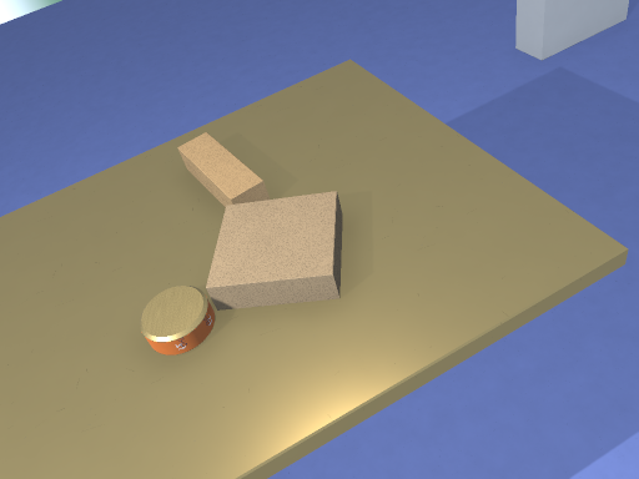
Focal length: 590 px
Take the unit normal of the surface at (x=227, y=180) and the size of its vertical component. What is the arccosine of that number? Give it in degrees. about 0°
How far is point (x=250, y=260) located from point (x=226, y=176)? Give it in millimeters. about 185 mm
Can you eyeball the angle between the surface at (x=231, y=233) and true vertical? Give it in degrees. about 90°
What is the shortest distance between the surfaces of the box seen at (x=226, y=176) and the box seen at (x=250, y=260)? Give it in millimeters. about 9 mm
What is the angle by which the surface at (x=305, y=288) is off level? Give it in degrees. about 90°
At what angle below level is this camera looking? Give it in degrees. about 43°
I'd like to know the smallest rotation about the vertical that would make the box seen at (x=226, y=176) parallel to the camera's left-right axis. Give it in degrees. about 55°
